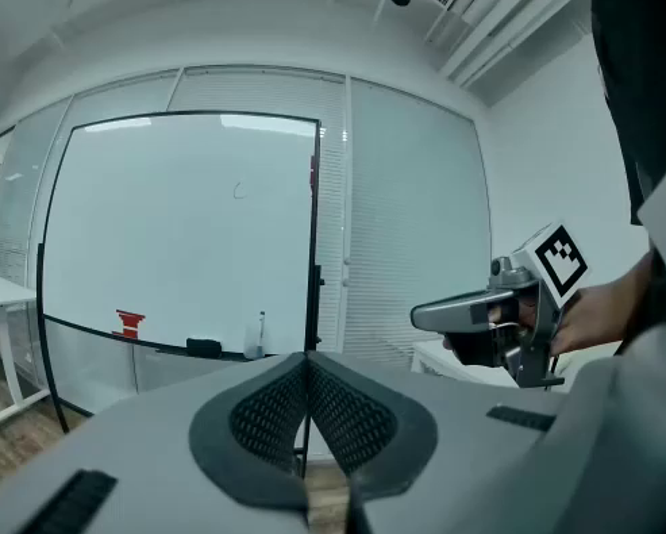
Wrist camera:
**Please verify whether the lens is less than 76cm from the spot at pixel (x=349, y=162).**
no

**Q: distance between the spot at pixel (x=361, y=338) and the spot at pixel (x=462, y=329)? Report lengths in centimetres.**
Best guess: 93.4cm.

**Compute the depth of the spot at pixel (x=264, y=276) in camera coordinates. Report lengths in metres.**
Its depth is about 0.650m.

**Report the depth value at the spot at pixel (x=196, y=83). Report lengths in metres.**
Roughly 0.827m.

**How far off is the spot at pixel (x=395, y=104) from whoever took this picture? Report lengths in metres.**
It's about 1.176m away.

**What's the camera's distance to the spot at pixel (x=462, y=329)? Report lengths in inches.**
7.5in.

